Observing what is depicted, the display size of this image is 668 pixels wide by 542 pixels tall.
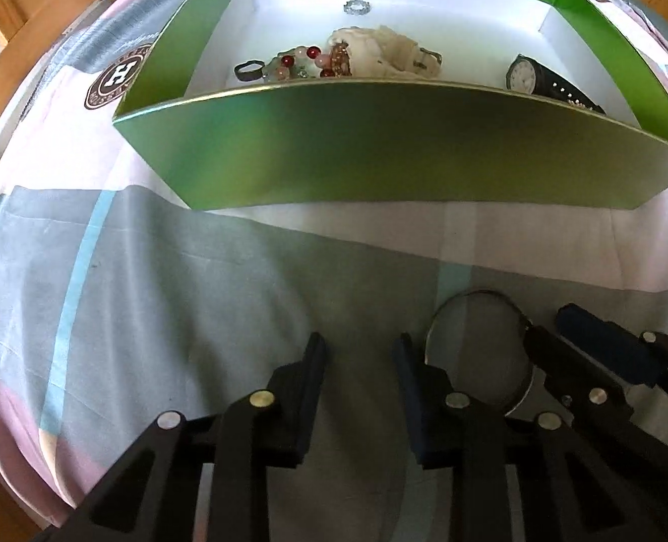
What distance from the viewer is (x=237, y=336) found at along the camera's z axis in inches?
4.92

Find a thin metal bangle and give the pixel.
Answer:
[476,291]

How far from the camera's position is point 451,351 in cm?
12.1

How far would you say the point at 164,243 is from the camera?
136 mm

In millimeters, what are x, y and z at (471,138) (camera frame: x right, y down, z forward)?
(45, -44, 89)

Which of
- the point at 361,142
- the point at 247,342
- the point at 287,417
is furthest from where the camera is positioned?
the point at 247,342

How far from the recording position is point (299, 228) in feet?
0.450

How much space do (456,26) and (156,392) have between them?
1.029 ft

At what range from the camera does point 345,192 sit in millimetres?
129

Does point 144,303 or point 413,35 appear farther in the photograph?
point 413,35

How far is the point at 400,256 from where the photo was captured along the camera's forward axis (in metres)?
0.132

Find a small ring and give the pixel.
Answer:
[356,6]

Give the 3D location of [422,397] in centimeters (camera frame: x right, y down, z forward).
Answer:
(2.5, 3.6, 8.1)

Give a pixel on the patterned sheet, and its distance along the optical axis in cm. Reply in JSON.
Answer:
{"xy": [156, 296], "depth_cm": 13.0}

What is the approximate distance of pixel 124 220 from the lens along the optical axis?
141 millimetres

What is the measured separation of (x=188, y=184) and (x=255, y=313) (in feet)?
0.202

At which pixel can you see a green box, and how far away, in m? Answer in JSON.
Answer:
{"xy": [399, 144], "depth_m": 0.096}

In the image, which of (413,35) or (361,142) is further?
(413,35)

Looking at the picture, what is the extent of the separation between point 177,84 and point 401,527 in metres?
0.221

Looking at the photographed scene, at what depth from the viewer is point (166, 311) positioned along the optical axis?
0.419 ft

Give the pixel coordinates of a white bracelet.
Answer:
(383,52)

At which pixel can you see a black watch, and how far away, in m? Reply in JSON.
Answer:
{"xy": [524, 77], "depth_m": 0.134}

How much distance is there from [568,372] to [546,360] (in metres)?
0.015
